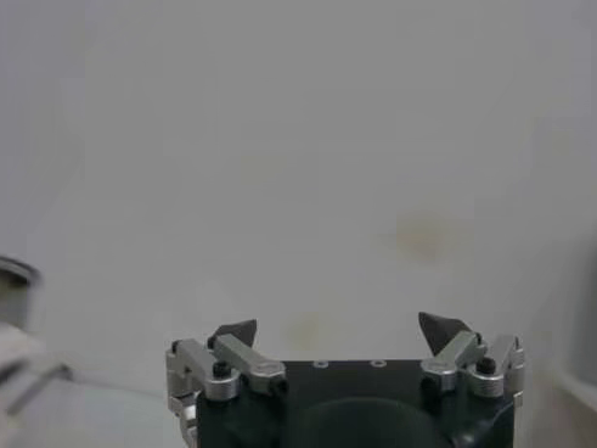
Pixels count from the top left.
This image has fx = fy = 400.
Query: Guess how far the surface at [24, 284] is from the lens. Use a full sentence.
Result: The camera sees the surface at [24, 284] at a depth of 15.7 in.
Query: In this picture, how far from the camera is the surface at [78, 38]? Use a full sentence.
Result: The distance from the camera to the surface at [78, 38] is 26.6 in.
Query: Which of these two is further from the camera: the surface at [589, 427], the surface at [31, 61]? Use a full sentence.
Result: Looking at the surface at [589, 427] and the surface at [31, 61], the one further back is the surface at [31, 61].
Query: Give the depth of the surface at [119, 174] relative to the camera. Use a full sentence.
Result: The camera sees the surface at [119, 174] at a depth of 26.2 in.
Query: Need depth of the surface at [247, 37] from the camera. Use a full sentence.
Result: The photo places the surface at [247, 37] at a depth of 25.6 in.
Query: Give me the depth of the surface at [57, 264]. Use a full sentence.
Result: In camera coordinates, the surface at [57, 264] has a depth of 26.3 in.
